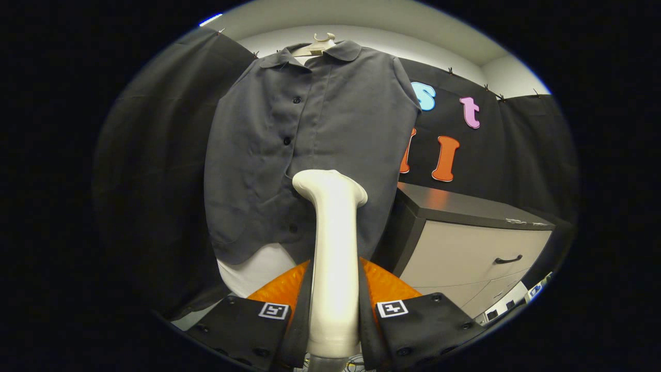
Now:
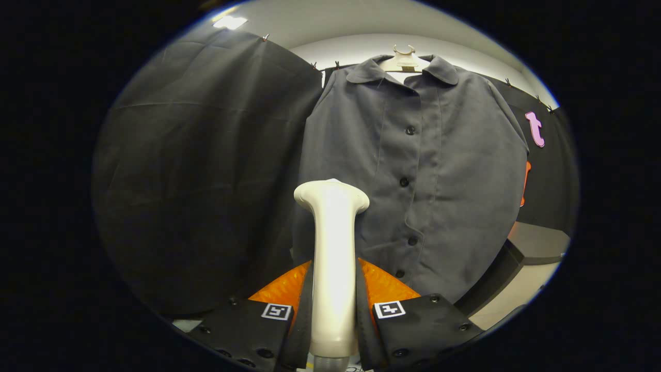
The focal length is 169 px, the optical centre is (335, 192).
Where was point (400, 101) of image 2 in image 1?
[297, 78]
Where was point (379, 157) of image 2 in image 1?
[269, 124]
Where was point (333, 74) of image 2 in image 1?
[254, 62]
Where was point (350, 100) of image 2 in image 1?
[257, 82]
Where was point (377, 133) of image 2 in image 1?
[270, 105]
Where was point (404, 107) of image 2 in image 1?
[297, 82]
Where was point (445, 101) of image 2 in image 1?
[334, 74]
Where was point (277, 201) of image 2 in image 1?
[204, 183]
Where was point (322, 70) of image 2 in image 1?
[260, 57]
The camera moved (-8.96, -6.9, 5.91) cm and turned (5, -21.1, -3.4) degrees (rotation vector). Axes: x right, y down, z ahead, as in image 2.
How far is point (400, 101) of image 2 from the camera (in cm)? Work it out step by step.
Same point in image 1: (297, 78)
Lens distortion: too large to triangulate
Estimated depth: about 27.2 cm
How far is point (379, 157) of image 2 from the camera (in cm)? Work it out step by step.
Same point in image 1: (269, 124)
Lens distortion: too large to triangulate
Estimated depth: about 30.2 cm
